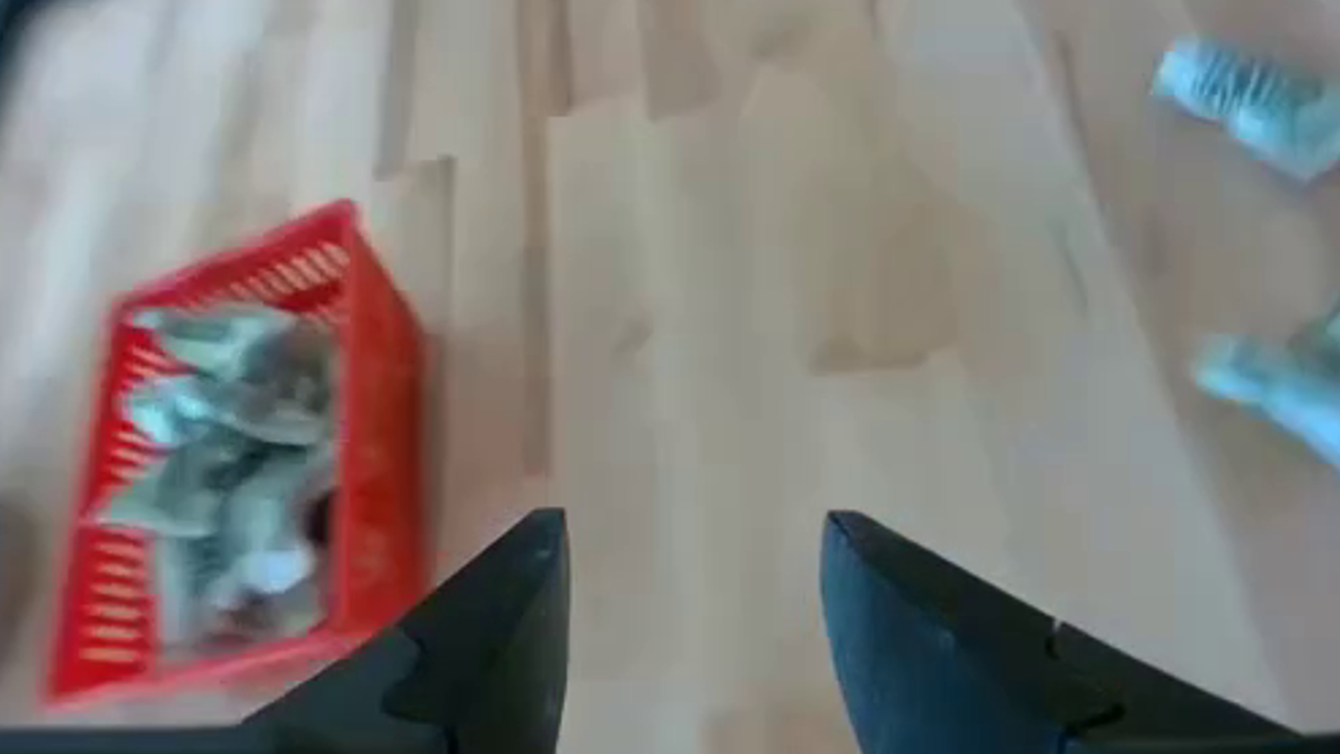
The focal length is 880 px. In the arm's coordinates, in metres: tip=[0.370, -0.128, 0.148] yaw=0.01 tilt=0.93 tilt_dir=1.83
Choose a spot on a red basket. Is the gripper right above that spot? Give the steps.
Red basket: at (305, 269)
Spot straight below the gripper: (836, 739)
Offset right in the image: about -0.162 m
Offset up in the image: about 0.162 m
Image right, in the arm's axes = (cos(yaw), sin(yaw)) = (cos(0.01), sin(0.01)) = (1.000, 0.010)
Image up, in the arm's axes = (-sin(yaw), cos(yaw)) = (-0.010, 1.000)
Move = offset right * image right + offset up * image up = -0.162 * (1.000, 0.010) + 0.162 * (-0.010, 1.000) = (-0.164, 0.160) m
New position = tip + move = (0.370, -0.128) + (-0.164, 0.160) = (0.206, 0.032) m
Distance to move = sqrt((-0.164)^2 + 0.160^2) = 0.229 m
Lined up (within 0.02 m)? 0.229 >= 0.02, so no
